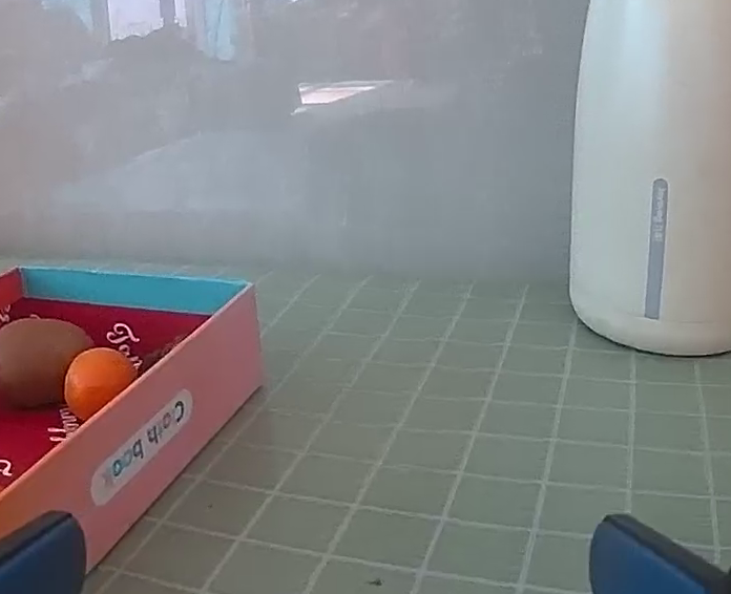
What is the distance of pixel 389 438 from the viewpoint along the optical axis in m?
0.360

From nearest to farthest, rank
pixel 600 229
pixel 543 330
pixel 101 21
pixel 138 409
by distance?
pixel 138 409 < pixel 600 229 < pixel 543 330 < pixel 101 21

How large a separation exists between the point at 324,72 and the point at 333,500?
13.71 inches

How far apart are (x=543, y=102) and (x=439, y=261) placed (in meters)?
0.141

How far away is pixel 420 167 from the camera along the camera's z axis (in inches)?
22.02

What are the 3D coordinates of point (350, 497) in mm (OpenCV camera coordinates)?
(-6, 83, 318)

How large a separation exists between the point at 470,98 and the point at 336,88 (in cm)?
9.9

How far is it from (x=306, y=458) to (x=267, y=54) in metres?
0.342

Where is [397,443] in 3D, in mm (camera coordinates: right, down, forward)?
(15, 67, 354)

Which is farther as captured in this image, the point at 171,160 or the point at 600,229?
the point at 171,160

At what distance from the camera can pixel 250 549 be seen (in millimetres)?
288

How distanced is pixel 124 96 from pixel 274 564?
46.6 centimetres

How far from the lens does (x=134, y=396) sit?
295 mm

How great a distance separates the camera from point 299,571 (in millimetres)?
275

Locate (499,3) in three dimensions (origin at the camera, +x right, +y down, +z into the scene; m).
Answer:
(0.091, -0.200, 0.502)

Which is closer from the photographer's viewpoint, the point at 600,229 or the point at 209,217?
the point at 600,229

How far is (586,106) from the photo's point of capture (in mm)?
418

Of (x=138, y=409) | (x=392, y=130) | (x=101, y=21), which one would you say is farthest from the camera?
(x=101, y=21)

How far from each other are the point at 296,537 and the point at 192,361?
0.093 meters

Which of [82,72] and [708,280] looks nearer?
[708,280]

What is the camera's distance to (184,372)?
332 millimetres

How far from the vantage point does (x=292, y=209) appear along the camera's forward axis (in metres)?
0.603

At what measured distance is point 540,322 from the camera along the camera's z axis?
472 millimetres
